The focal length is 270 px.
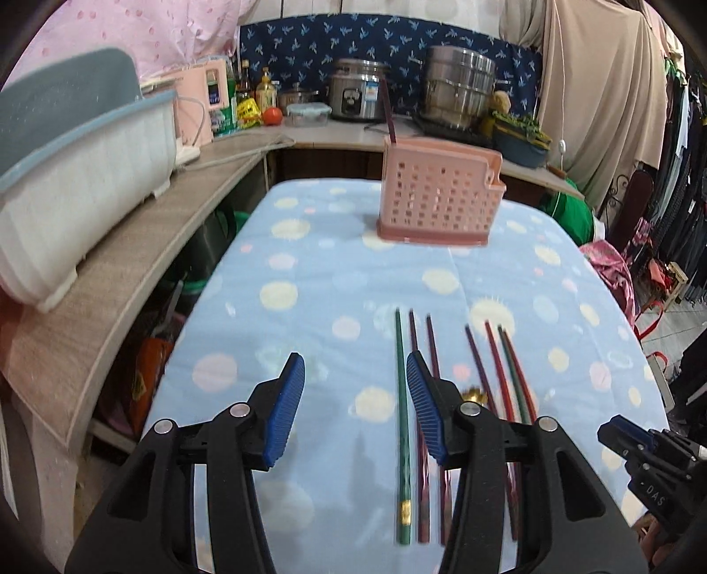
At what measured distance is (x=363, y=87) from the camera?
77.8 cm

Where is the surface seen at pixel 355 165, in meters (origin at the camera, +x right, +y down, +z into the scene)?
(0.003, -0.395, 0.825)

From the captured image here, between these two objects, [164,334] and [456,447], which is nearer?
[456,447]

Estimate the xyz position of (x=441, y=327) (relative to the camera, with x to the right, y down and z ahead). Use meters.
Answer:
(0.096, 0.045, 0.286)

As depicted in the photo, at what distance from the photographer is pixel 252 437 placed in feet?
0.22

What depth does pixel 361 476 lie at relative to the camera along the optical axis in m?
0.17

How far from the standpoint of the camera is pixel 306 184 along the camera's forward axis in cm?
54.0

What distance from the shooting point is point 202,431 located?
0.225 ft

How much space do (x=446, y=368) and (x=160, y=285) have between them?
62.4 cm

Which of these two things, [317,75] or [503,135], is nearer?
[503,135]

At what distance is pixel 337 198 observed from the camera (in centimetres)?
49.6

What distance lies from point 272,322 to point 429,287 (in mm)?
192

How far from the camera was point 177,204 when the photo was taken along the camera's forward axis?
0.34 metres

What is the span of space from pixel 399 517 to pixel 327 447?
0.276ft

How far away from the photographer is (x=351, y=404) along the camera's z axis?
22.1 centimetres

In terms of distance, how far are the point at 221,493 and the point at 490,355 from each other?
281 millimetres

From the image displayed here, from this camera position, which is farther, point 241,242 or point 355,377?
point 241,242

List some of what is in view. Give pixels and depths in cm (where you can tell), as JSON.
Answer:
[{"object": "green chopstick", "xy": [401, 419], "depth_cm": 21.2}, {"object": "rice cooker", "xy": [355, 90], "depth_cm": 78.3}, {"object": "pink perforated utensil holder", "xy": [437, 196], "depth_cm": 34.7}, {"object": "white dish rack", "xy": [84, 186]}, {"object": "wooden counter", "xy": [132, 247], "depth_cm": 26.0}]
